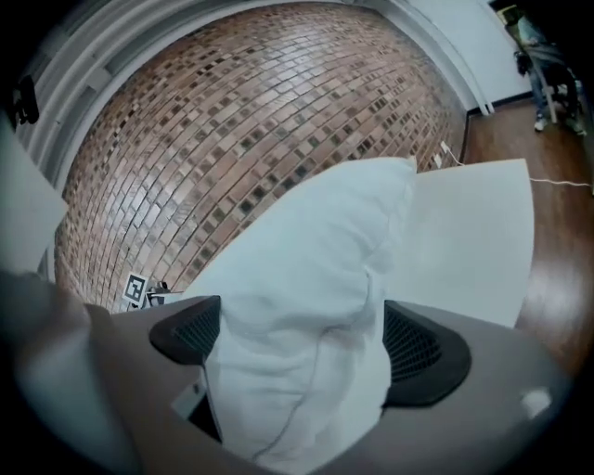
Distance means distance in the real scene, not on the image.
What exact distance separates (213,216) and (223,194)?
9.7 cm

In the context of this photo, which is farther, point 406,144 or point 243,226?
point 406,144

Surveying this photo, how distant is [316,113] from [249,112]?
305 millimetres

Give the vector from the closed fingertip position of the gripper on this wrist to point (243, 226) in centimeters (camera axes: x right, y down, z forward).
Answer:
(-21.3, -8.3, 43.8)

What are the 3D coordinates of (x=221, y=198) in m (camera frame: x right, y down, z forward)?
(-0.304, -0.140, 0.508)

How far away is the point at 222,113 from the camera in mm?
446

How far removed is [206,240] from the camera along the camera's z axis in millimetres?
518

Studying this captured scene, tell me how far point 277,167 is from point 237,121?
0.887 ft

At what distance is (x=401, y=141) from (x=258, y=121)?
820 millimetres

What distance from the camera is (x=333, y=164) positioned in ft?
1.917

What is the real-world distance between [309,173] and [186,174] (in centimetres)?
51.8

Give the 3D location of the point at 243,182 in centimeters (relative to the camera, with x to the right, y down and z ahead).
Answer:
(-21.6, -20.7, 51.8)

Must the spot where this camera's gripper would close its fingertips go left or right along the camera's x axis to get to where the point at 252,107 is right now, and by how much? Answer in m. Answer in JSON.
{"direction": "left", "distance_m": 0.189}

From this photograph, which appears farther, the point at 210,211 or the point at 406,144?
the point at 406,144

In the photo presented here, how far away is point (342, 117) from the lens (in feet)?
1.828

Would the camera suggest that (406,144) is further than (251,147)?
Yes

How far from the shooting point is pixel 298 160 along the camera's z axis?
550 millimetres

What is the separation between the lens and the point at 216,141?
1.524 feet

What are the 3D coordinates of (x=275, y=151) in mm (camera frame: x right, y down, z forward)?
(-94, -340, 524)

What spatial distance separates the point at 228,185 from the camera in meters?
0.506

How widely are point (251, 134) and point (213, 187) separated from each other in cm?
27.1

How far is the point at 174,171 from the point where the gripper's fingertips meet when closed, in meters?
0.686

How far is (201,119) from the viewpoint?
0.429 metres

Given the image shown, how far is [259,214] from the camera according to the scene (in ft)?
1.806
